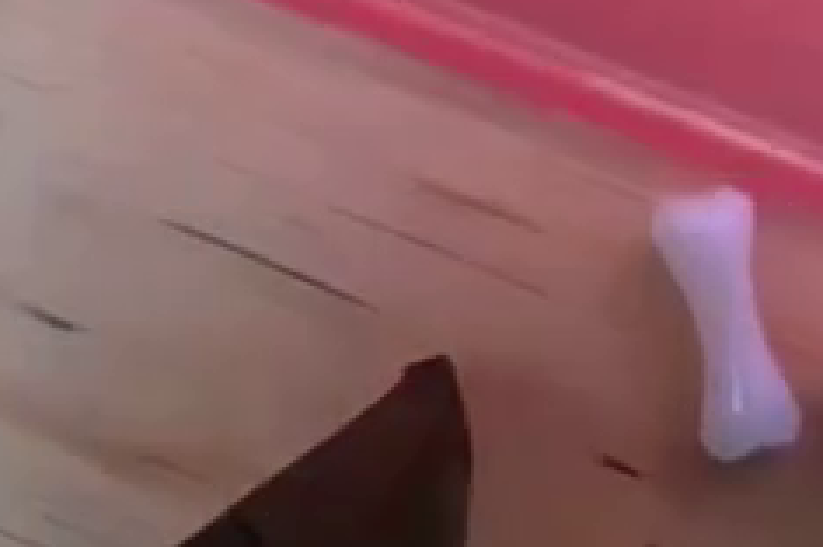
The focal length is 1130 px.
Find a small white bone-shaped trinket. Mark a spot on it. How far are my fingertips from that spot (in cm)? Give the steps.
Where the fingertips would meet: at (678, 410), depth: about 10.9 cm
Small white bone-shaped trinket: at (720, 318), depth: about 10.7 cm
Forward = object depth - fingertip depth = 10.7 - 10.9 = -0.2 cm
Right of the fingertips: about 0.4 cm
Down from the fingertips: about -0.9 cm
Total distance = sqrt(forward^2 + right^2 + down^2) = sqrt((-0.2)^2 + 0.4^2 + (-0.9)^2) = 1.0 cm
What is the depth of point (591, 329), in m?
0.108
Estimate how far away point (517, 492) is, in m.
0.108
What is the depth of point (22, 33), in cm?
10.7
